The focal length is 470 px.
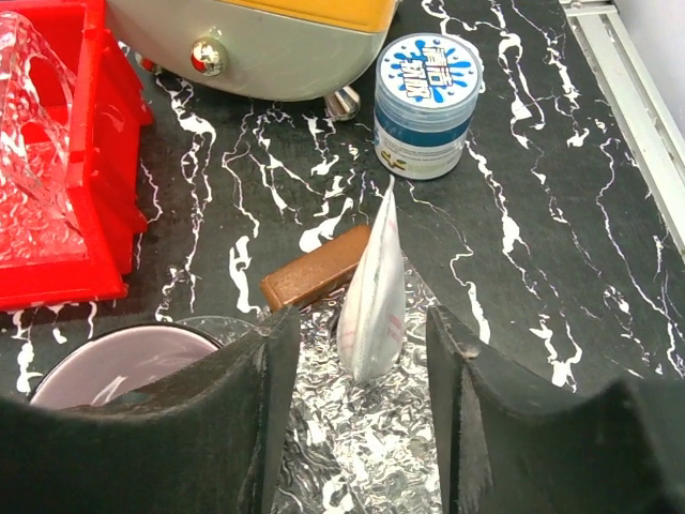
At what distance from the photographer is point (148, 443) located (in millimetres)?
54

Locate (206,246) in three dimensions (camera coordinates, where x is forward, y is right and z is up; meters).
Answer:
(0.310, -0.087, 0.006)

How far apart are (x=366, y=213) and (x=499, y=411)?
0.258 m

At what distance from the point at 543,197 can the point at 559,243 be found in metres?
0.036

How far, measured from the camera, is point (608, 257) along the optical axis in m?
0.290

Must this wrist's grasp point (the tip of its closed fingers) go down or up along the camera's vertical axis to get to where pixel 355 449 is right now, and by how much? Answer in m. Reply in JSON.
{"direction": "down", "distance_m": 0.085}

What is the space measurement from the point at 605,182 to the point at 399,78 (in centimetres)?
16.7

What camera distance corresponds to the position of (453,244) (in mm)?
300

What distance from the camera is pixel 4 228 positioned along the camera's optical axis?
31.5 centimetres

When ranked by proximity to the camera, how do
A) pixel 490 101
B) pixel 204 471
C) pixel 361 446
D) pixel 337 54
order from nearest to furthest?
pixel 204 471 < pixel 361 446 < pixel 337 54 < pixel 490 101

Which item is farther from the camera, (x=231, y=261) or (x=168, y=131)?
(x=168, y=131)

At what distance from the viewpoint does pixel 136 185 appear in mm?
333

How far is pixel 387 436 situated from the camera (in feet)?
0.824

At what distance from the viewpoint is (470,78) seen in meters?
0.270

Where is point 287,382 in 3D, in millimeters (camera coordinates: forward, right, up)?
(130, -15, -35)

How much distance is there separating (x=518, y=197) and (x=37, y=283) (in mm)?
295

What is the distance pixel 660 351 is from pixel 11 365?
38.3 cm

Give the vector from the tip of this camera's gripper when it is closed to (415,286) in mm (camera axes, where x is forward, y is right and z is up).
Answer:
(136, 40, 1)

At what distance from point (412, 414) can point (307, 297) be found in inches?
3.89

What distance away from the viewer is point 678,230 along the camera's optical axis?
315 mm

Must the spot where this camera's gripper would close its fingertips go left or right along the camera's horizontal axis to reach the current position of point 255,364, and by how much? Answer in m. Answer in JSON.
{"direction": "left", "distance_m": 0.024}

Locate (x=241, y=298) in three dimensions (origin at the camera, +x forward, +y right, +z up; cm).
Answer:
(29.3, -6.1, -2.6)

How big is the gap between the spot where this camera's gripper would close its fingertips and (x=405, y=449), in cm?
13.3

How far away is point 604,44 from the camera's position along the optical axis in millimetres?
396

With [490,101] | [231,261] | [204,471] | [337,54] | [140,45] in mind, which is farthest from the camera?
[490,101]

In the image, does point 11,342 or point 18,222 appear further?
point 18,222

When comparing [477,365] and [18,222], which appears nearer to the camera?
[477,365]
